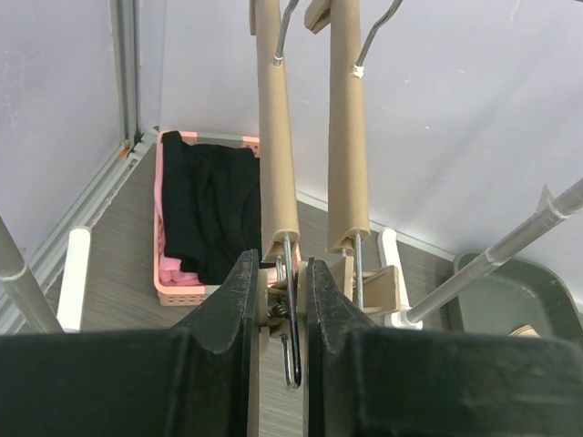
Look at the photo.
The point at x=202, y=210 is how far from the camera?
About 58.8 cm
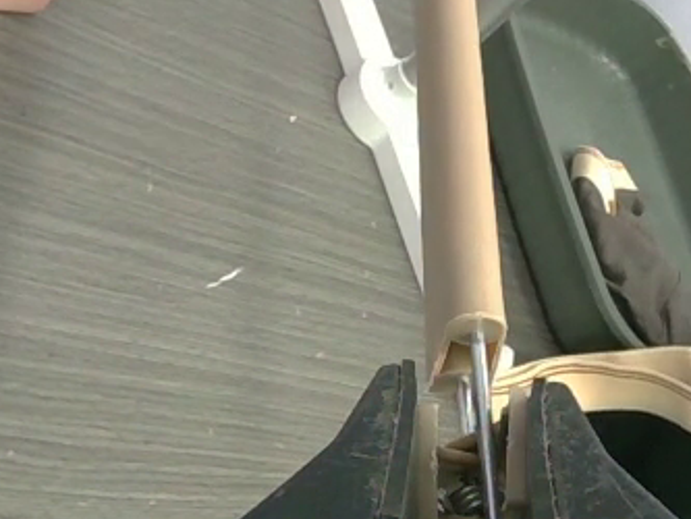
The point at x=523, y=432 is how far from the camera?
About 11.2 cm
